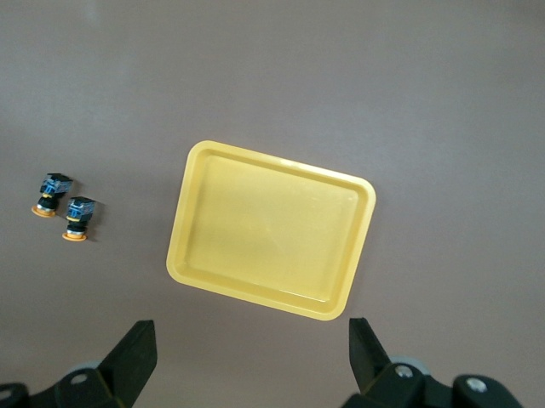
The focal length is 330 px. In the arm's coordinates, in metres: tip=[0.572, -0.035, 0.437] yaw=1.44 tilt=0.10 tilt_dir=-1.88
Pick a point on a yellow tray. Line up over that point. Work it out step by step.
Yellow tray: at (269, 231)
Spot straight below the gripper: (289, 214)
Error right in the image ~ -0.037 m
Error up in the image ~ -0.032 m
Image right, in the arm's axes = (cos(yaw), sin(yaw)) = (cos(1.44), sin(1.44)) = (0.130, 0.991)
Image up, in the arm's axes = (-sin(yaw), cos(yaw)) = (-0.991, 0.130)
Move = error right * image right + error up * image up = -0.037 * (0.130, 0.991) + (-0.032) * (-0.991, 0.130) = (0.027, -0.041) m
Target = tip + move = (0.572, -0.035) + (0.027, -0.041) = (0.599, -0.076) m
Length of the move = sqrt(0.027**2 + (-0.041)**2) = 0.049 m
Lined up before the move (within 0.02 m)? 0.049 >= 0.02, so no
